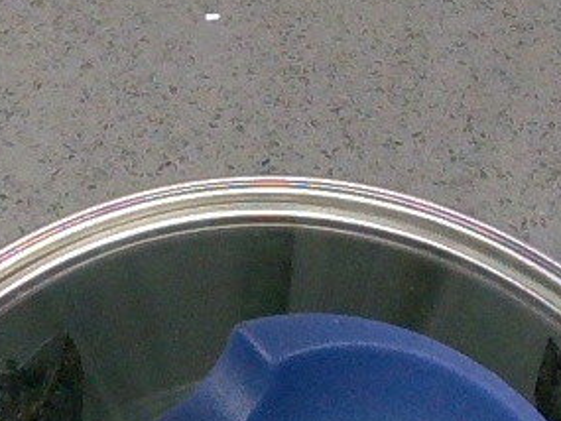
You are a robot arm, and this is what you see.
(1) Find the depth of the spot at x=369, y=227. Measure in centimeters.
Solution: It's 14.9 cm away.
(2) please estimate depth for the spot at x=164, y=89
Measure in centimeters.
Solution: The camera is 29.2 cm from the spot at x=164, y=89.
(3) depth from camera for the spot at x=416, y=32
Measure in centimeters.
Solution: It's 32.0 cm away.
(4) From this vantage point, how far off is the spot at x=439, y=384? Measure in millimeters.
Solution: The depth is 85 mm.
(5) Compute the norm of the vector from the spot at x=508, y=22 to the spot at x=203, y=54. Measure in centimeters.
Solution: 12.6 cm
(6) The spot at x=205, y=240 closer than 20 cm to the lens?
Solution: yes
